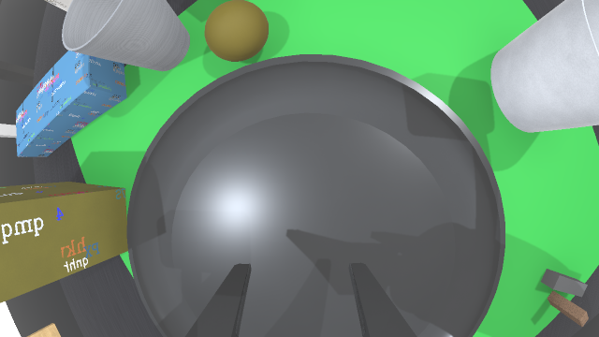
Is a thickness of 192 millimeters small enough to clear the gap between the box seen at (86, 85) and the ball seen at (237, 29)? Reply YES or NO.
NO
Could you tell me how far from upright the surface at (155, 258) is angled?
69°
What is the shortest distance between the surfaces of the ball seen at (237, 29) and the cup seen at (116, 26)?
25 millimeters
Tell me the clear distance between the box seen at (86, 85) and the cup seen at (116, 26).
24 millimeters
